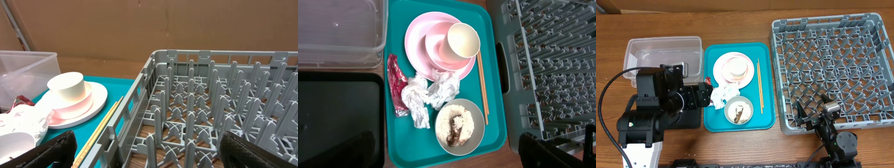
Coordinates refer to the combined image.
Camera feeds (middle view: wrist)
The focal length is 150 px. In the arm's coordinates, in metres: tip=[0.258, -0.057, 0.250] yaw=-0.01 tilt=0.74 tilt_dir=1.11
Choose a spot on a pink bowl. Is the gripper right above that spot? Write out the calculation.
Pink bowl: at (435, 44)
Spot straight below the gripper: (402, 121)
Offset right in the image: about 0.065 m
Offset up in the image: about 0.186 m
Image right, in the arm's axes = (cos(yaw), sin(yaw)) = (cos(-0.01), sin(-0.01)) = (1.000, -0.010)
Image up, in the arm's axes = (-sin(yaw), cos(yaw)) = (0.010, 1.000)
Move = offset right * image right + offset up * image up = 0.065 * (1.000, -0.010) + 0.186 * (0.010, 1.000) = (0.067, 0.185) m
Goal = tip + move = (0.258, -0.057) + (0.067, 0.185) = (0.325, 0.128) m
Length of the move = sqrt(0.067^2 + 0.185^2) = 0.197 m
Lined up (within 0.02 m)? 0.197 >= 0.02, so no
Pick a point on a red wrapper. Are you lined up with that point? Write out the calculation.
Red wrapper: at (395, 79)
Spot straight below the gripper: (402, 121)
Offset right in the image: about -0.024 m
Offset up in the image: about 0.084 m
Image right, in the arm's axes = (cos(yaw), sin(yaw)) = (cos(-0.01), sin(-0.01)) = (1.000, -0.010)
Image up, in the arm's axes = (-sin(yaw), cos(yaw)) = (0.010, 1.000)
Move = offset right * image right + offset up * image up = -0.024 * (1.000, -0.010) + 0.084 * (0.010, 1.000) = (-0.023, 0.084) m
Goal = tip + move = (0.258, -0.057) + (-0.023, 0.084) = (0.235, 0.027) m
Length of the move = sqrt((-0.023)^2 + 0.084^2) = 0.087 m
Lined up (within 0.02 m)? 0.087 >= 0.02, so no
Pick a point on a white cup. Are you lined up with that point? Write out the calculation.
White cup: at (463, 39)
Spot straight below the gripper: (402, 121)
Offset right in the image: about 0.106 m
Offset up in the image: about 0.173 m
Image right, in the arm's axes = (cos(yaw), sin(yaw)) = (cos(-0.01), sin(-0.01)) = (1.000, -0.010)
Image up, in the arm's axes = (-sin(yaw), cos(yaw)) = (0.010, 1.000)
Move = offset right * image right + offset up * image up = 0.106 * (1.000, -0.010) + 0.173 * (0.010, 1.000) = (0.108, 0.172) m
Goal = tip + move = (0.258, -0.057) + (0.108, 0.172) = (0.366, 0.115) m
Length of the move = sqrt(0.108^2 + 0.172^2) = 0.203 m
Lined up (within 0.02 m)? 0.203 >= 0.02, so no
